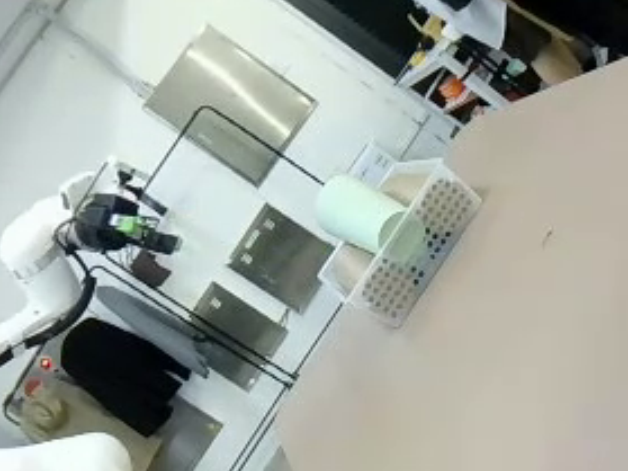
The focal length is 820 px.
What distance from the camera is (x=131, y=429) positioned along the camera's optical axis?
161.60 inches

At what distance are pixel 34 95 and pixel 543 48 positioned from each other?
9.512 feet

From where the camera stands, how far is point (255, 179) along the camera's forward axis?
4.442 metres

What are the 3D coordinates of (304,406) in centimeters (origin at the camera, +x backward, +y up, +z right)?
(-113.1, -23.9, -1.4)

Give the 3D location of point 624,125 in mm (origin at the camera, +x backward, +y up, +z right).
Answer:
(-722, 106, 287)

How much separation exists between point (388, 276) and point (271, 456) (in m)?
3.601

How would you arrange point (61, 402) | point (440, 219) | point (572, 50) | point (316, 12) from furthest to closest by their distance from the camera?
point (316, 12) → point (61, 402) → point (572, 50) → point (440, 219)

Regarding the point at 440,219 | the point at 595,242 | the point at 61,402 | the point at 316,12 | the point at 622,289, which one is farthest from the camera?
the point at 316,12

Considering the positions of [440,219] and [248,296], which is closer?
[440,219]

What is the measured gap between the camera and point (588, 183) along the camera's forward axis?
72.0 centimetres

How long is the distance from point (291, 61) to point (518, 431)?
13.588ft

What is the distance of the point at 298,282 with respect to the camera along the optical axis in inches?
174.58

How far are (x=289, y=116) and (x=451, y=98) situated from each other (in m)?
1.171

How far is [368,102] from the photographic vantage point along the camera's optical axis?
4578 mm

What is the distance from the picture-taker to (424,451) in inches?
27.28

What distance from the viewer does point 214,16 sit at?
4508 mm

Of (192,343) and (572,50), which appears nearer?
(572,50)

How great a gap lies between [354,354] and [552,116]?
401mm

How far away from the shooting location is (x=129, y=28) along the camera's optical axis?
443.8 centimetres

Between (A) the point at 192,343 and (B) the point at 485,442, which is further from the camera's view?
(A) the point at 192,343

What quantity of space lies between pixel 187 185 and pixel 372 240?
348.4cm

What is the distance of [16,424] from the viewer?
404.1 cm

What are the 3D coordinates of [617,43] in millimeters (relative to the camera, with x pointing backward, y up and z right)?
(-2182, 554, 855)
